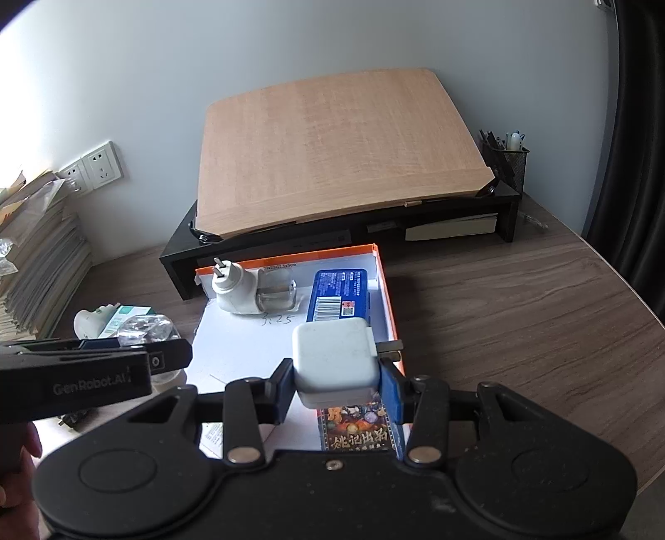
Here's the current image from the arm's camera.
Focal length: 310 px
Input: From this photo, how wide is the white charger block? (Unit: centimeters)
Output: 4 centimetres
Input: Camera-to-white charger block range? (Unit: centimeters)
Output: 13 centimetres
